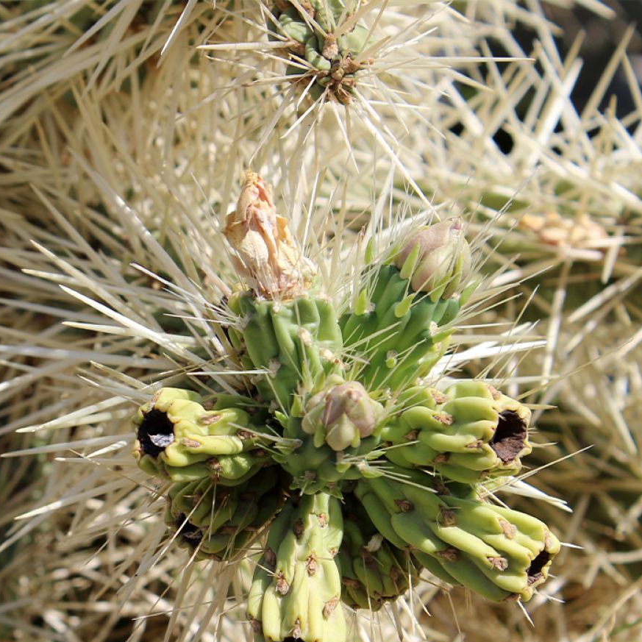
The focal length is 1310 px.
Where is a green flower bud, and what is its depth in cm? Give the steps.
Position in the image: (340, 414)
Opposite edges: (302, 428), (376, 402)
Size in pixels = sqrt((376 - 302)^2 + (428 - 402)^2) = 78 px
Physical size ≈ 1.3 cm
Distance from the camera = focal length * physical size / size in pixels = 1310 * 1.3 / 78 = 21.8 cm
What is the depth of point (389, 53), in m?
0.265
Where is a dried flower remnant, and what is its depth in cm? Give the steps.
Position in the image: (265, 244)
Opposite edges: (246, 173), (285, 295)
Size in pixels = sqrt((285 - 246)^2 + (295 - 173)^2) = 128 px
Physical size ≈ 2.2 cm
Distance from the camera = focal length * physical size / size in pixels = 1310 * 2.2 / 128 = 22.5 cm
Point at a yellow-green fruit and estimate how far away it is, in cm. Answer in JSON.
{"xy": [299, 588], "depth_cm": 21.3}
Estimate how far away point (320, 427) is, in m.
0.215
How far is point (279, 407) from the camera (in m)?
0.229
